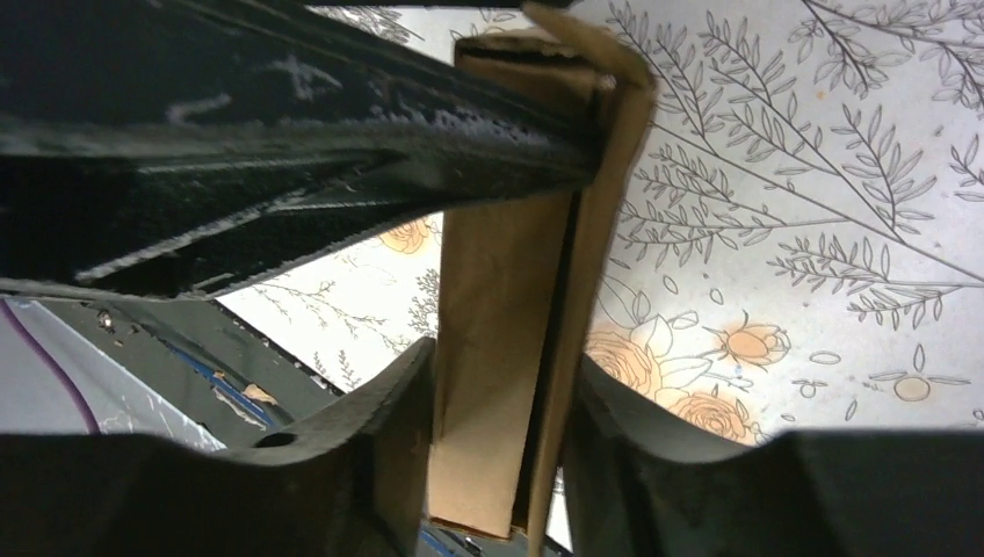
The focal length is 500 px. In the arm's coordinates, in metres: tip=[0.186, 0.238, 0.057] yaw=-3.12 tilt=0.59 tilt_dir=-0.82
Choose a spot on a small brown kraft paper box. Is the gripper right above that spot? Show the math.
Small brown kraft paper box: pixel (518, 287)
Where the gripper would land: (494, 345)
Error right in the image ~ 0.019 m
Error up in the image ~ 0.035 m
Image right, in the arm's axes = (cos(yaw), sin(yaw)) = (cos(-3.12), sin(-3.12)) = (-1.000, -0.022)
Image up, in the arm's axes = (-sin(yaw), cos(yaw)) = (0.022, -1.000)
Move = error right * image right + error up * image up = 0.019 * (-1.000, -0.022) + 0.035 * (0.022, -1.000) = (-0.018, -0.035) m
Goal = tip + move = (0.186, 0.238) + (-0.018, -0.035) = (0.168, 0.203) m
Length of the move = sqrt((-0.018)**2 + (-0.035)**2) = 0.039 m
Lined up (within 0.02 m)? 0.039 >= 0.02, so no
